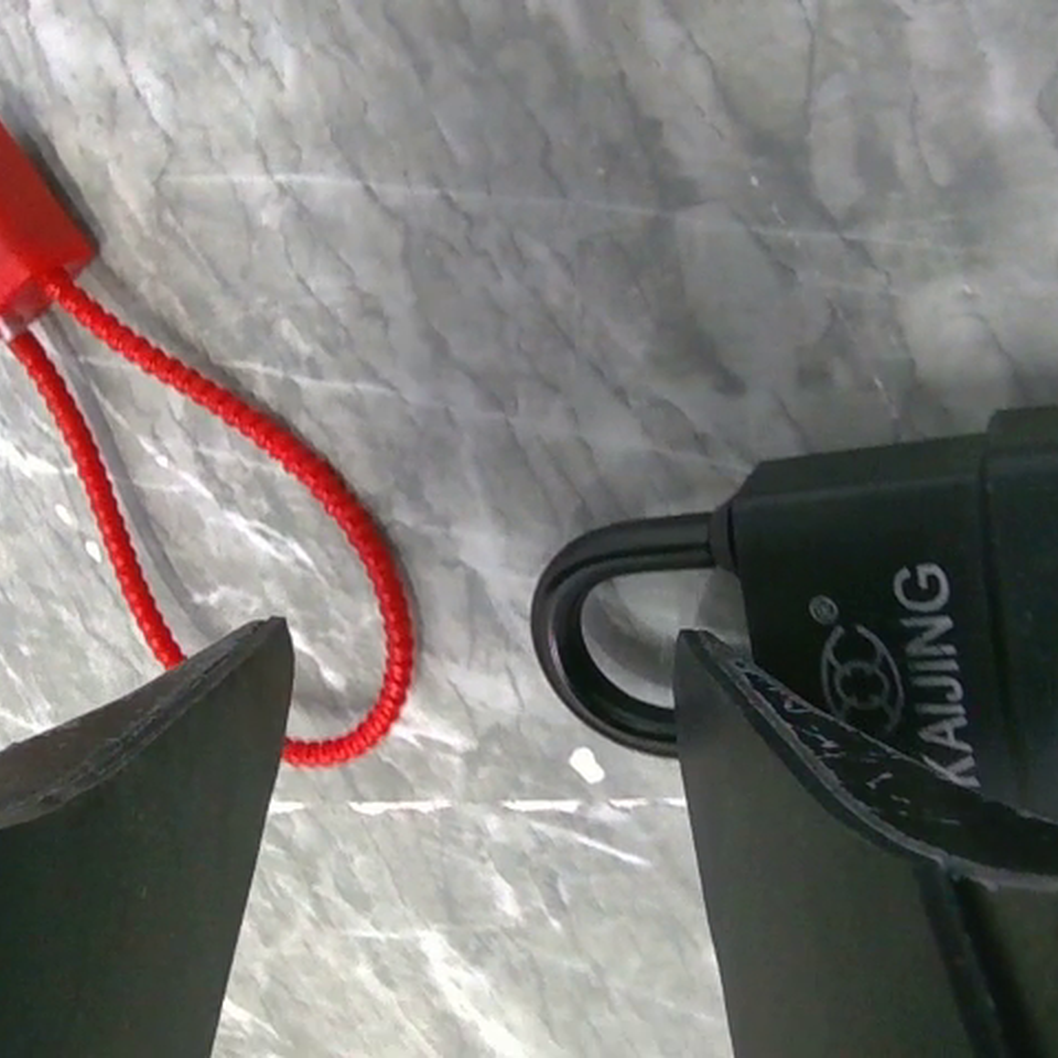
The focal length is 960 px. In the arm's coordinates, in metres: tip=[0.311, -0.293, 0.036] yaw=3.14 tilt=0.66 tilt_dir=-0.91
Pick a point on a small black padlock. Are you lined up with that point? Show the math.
Small black padlock: at (940, 563)
Going straight down, the gripper lands at: (519, 611)
Error right in the picture ≈ 0.063 m
Error up in the picture ≈ 0.027 m
Picture right, in the arm's axes = (cos(yaw), sin(yaw)) = (cos(3.14), sin(3.14)) = (-1.000, 0.002)
Picture up, in the arm's axes = (-sin(yaw), cos(yaw)) = (-0.002, -1.000)
Move = error right * picture right + error up * picture up = 0.063 * (-1.000, 0.002) + 0.027 * (-0.002, -1.000) = (-0.063, -0.027) m
New position = tip + move = (0.311, -0.293) + (-0.063, -0.027) = (0.248, -0.320) m
Distance to move = sqrt((-0.063)^2 + (-0.027)^2) = 0.069 m
Lined up (within 0.02 m)? 0.069 >= 0.02, so no
